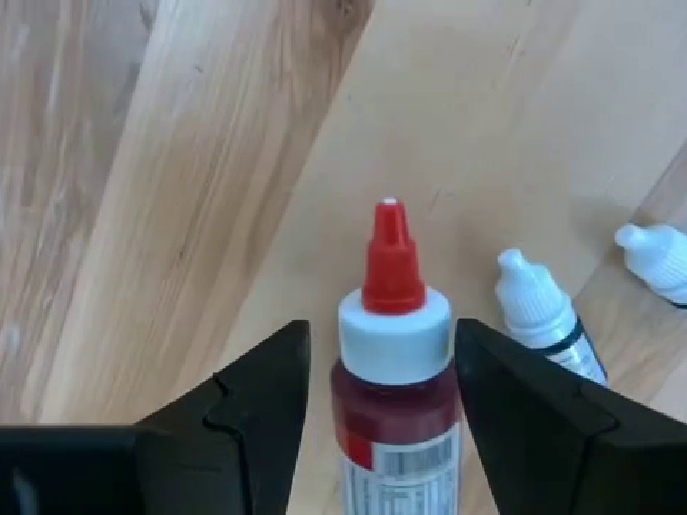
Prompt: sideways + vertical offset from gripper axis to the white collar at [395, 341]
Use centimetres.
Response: right 0.1 and up 0.5

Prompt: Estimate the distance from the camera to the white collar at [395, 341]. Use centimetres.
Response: 10.0

